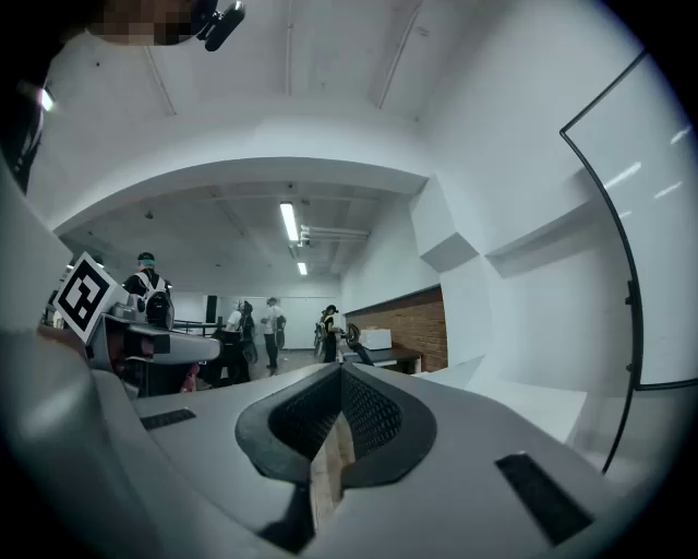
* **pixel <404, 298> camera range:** 2.1 m
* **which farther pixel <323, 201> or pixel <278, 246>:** pixel <278, 246>
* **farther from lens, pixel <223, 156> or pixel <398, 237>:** pixel <398, 237>
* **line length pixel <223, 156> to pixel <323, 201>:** 2.2 m
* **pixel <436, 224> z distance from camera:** 1.0 m
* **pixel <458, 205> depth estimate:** 0.9 m
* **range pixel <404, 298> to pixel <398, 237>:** 0.8 m
